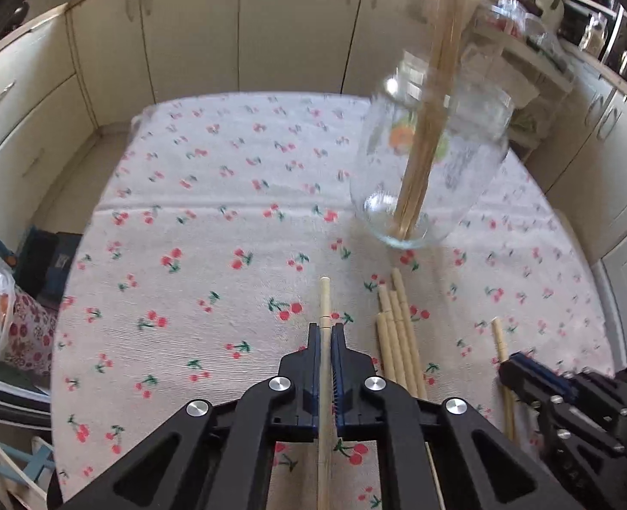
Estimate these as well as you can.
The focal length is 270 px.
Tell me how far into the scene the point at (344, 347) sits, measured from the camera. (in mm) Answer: Approximately 102 millimetres.
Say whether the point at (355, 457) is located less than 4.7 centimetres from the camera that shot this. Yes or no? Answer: No.
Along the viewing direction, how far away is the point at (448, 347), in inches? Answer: Approximately 5.7 inches.
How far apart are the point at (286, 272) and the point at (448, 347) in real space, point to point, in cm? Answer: Approximately 11.4 centimetres.
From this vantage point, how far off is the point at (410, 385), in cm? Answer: Approximately 12.9 centimetres.
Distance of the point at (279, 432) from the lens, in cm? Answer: Approximately 6.5 centimetres.
